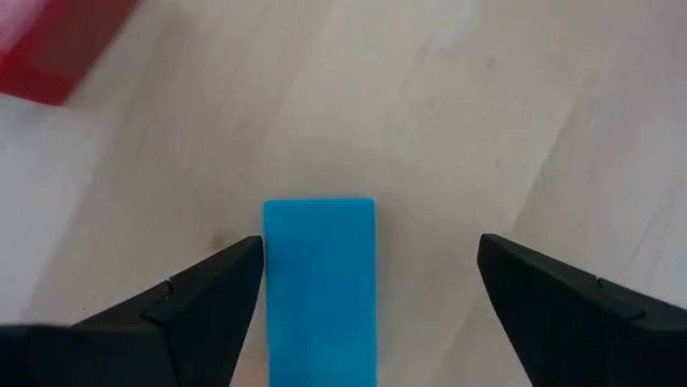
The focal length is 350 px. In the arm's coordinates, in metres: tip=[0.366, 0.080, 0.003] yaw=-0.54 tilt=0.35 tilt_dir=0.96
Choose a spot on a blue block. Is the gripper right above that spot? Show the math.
Blue block: pixel (320, 229)
Where the gripper would land: (375, 251)
Error right in the picture ≈ -0.017 m
Error up in the picture ≈ 0.007 m
Picture right, in the arm's axes = (cos(yaw), sin(yaw)) = (cos(-0.54), sin(-0.54)) = (0.858, -0.514)
Picture up, in the arm's axes = (-sin(yaw), cos(yaw)) = (0.514, 0.858)
Move = error right × picture right + error up × picture up = -0.017 × (0.858, -0.514) + 0.007 × (0.514, 0.858) = (-0.011, 0.015) m
Goal = tip + move = (0.366, 0.080) + (-0.011, 0.015) = (0.355, 0.095) m
Length of the move = √((-0.011)² + 0.015²) = 0.019 m
Lined up (within 0.02 m)? 0.019 < 0.02, so yes
